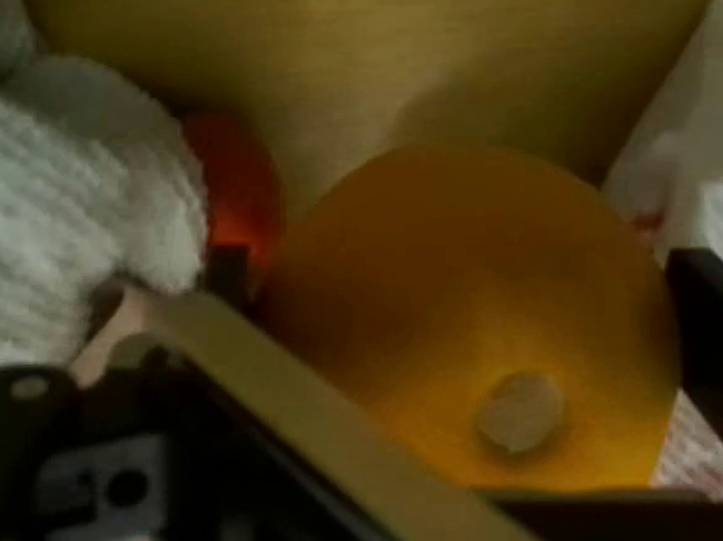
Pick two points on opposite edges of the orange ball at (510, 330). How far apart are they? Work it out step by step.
Real size ≈ 6.6 cm
Edges: (342, 181), (658, 461)
Apparent size = √((658 - 342)² + (461 - 181)²) = 422 px
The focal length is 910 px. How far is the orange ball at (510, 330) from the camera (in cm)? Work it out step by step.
Depth = focal length · real size / apparent size = 910 · 6.6 / 422 = 14.2 cm
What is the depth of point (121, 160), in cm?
21.0
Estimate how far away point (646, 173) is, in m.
0.264
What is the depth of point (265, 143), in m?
0.274
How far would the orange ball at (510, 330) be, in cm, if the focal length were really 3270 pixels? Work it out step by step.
Depth = focal length · real size / apparent size = 3270 · 6.6 / 422 = 51.1 cm
